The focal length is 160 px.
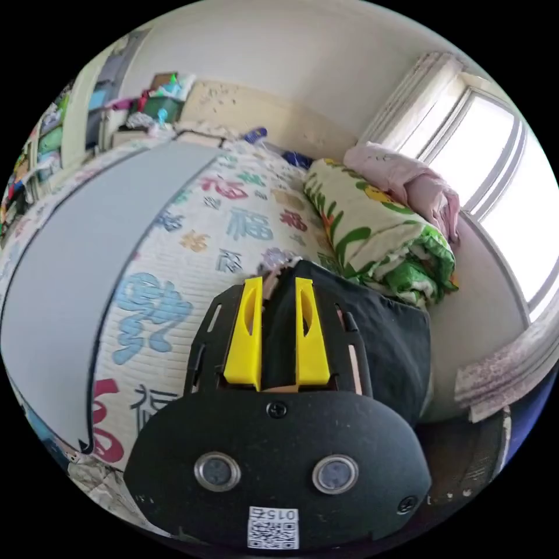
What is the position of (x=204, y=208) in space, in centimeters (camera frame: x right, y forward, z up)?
(-28.9, 55.2, 29.9)

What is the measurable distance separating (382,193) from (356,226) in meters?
0.28

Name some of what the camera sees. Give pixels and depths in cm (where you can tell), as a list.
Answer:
- green-patterned quilt (378, 232): 53.9 cm
- black t-shirt (384, 344)
- pink blanket (407, 175)
- grey mat (70, 261)

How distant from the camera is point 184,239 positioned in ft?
1.44

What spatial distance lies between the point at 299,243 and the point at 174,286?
510mm

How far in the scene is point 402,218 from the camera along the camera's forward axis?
488 mm

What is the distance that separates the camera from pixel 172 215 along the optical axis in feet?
1.53

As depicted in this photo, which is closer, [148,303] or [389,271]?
[148,303]

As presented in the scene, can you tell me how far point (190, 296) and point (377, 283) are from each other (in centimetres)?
76.8

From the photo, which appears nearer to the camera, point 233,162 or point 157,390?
point 157,390

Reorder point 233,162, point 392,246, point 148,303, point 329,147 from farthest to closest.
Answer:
1. point 329,147
2. point 233,162
3. point 392,246
4. point 148,303

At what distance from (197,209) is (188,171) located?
1.321 feet

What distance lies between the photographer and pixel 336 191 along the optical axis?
775 millimetres

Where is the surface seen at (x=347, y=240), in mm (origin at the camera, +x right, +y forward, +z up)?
(277, 639, 195)

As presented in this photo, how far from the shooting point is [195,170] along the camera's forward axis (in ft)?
2.32

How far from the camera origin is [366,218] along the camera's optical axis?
58.3 cm

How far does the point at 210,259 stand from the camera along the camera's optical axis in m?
0.44

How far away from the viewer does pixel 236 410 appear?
4.5 centimetres
